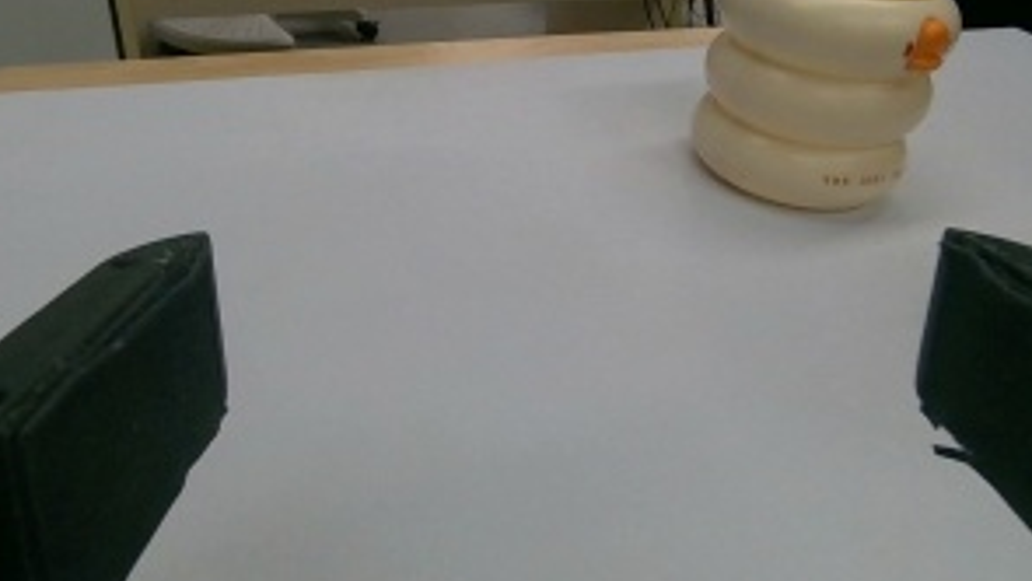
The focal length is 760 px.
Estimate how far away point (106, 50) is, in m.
1.342
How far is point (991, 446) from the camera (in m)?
0.081
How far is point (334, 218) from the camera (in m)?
0.315
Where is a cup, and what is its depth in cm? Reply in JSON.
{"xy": [816, 82], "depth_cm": 32.1}
